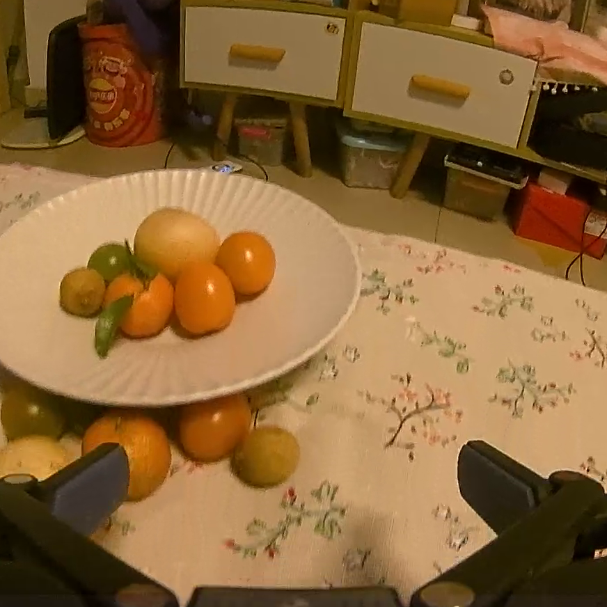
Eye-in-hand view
> Starting at the small brown fruit at pixel x=266, y=456 and applying the offset to the green-brown fruit at pixel x=29, y=411 twice, on which side of the green-brown fruit at pixel x=29, y=411 do you land, left or right?
Left.
> Where would the green-brown fruit at pixel x=29, y=411 land, top or bottom, once the image is given a quarter-turn counterclockwise?
Bottom.
